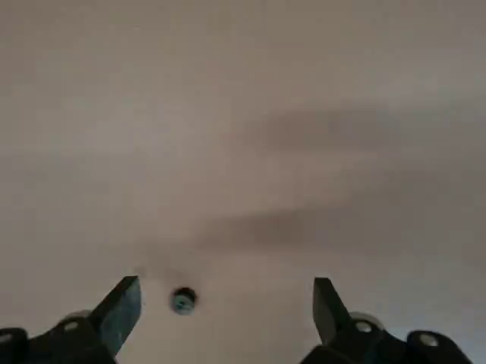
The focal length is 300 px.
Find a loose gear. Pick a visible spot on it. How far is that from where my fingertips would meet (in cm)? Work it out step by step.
Where the fingertips would meet: pixel (228, 281), depth ~ 15.6 cm
Loose gear: pixel (181, 301), depth ~ 25.7 cm
Ahead = object depth - fingertip depth = 25.7 - 15.6 = 10.1 cm
Right of the fingertips ~ -4.6 cm
Down from the fingertips ~ 5.0 cm
Total distance = sqrt(ahead**2 + right**2 + down**2) = sqrt(10.1**2 + (-4.6)**2 + 5.0**2) = 12.2 cm
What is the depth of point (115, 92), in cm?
24.0
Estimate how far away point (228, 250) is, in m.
0.26
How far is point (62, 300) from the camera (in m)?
0.27
